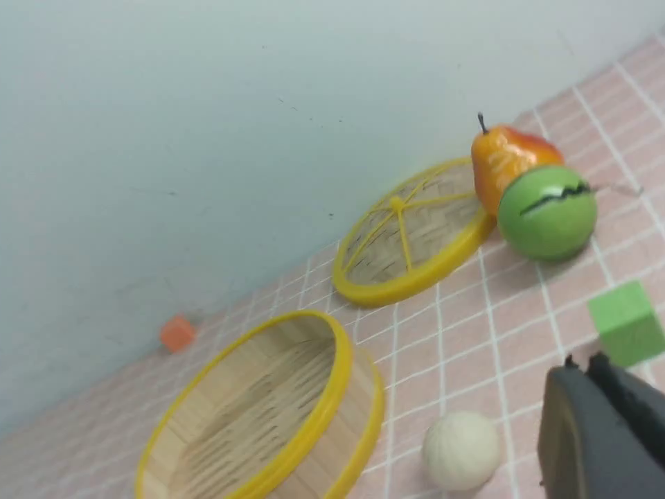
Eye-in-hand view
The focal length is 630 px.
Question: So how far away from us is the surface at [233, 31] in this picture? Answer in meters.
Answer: It's about 0.702 m away.

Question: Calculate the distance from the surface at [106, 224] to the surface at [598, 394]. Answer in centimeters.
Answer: Around 82.9 cm, point to point.

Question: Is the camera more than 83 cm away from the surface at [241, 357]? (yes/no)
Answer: no

